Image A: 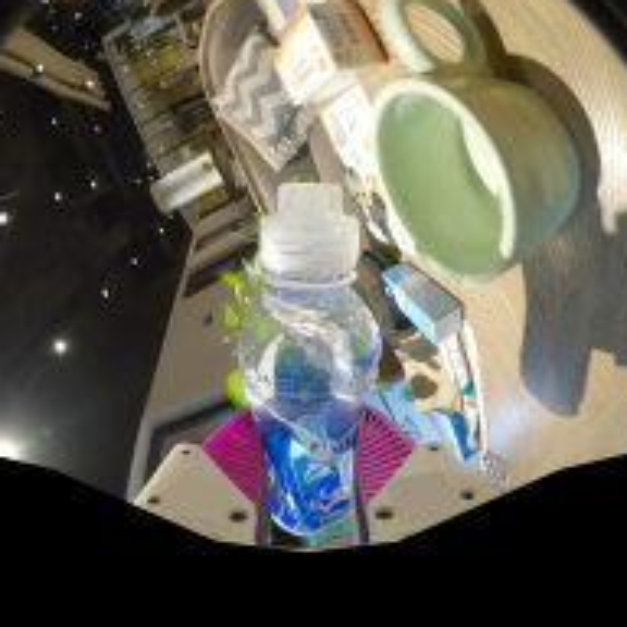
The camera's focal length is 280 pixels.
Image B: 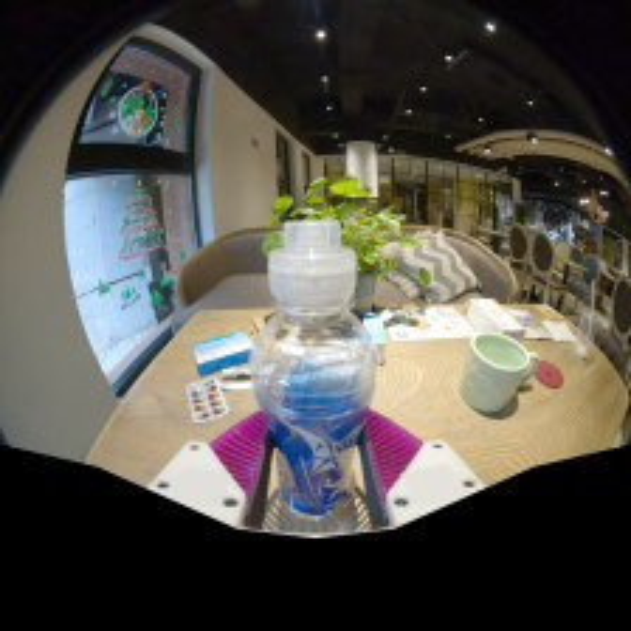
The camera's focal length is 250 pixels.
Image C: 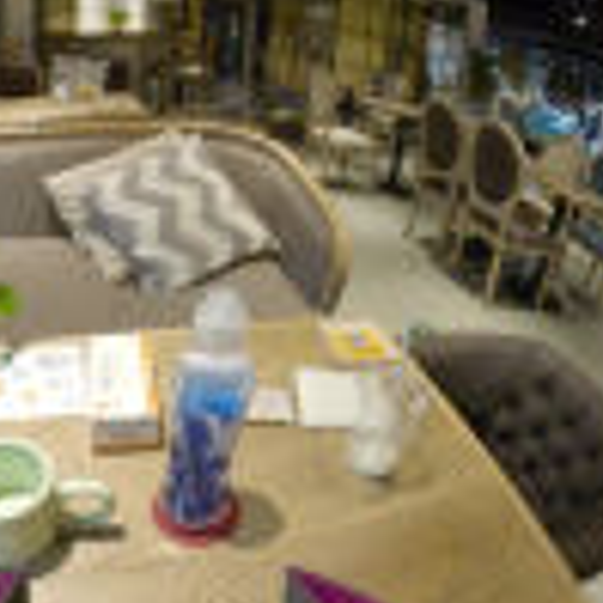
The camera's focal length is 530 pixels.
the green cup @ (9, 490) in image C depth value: 444 millimeters
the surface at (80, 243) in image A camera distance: 2485 millimeters
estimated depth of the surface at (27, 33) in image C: 4920 millimeters
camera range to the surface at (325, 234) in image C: 1369 millimeters
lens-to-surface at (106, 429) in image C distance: 529 millimeters
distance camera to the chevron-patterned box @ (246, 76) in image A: 770 millimeters
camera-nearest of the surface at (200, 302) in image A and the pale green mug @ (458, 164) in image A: the pale green mug @ (458, 164) in image A
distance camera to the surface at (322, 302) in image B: 93 millimeters
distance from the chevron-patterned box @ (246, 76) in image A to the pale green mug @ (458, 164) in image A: 1064 millimeters
